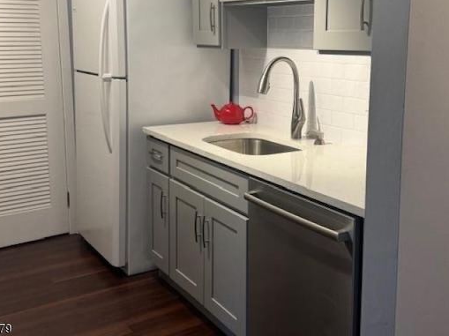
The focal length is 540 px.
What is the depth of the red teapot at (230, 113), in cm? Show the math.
Edge pixels: (214, 115), (254, 111)
Physical size ≈ 24.5 cm
Size in pixels = √((254 − 214)² + (115 − 111)²) = 40 px
Depth = focal length × physical size / size in pixels = 540 × 24.5 / 40 = 330.8 cm
